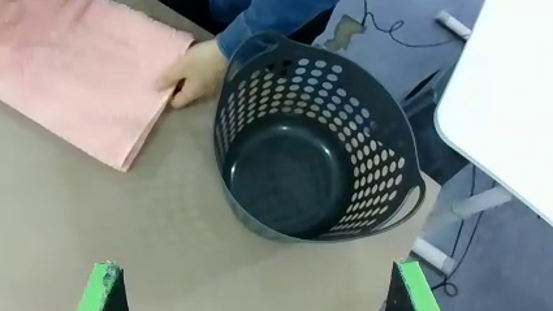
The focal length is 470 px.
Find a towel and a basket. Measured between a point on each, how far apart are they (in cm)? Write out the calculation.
Towel: at (63, 59), depth ≈ 73.3 cm
Basket: at (316, 145), depth ≈ 74.7 cm
Difference in the image plane ≈ 44.0 cm
Depth difference = 74.7 - 73.3 = 1.4 cm
Distance = √(difference in the image plane² + depth difference²) = √(44.0² + 1.4²) = 44.0 cm
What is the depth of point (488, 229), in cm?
167.0
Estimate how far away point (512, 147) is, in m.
0.81
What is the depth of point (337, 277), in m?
0.69
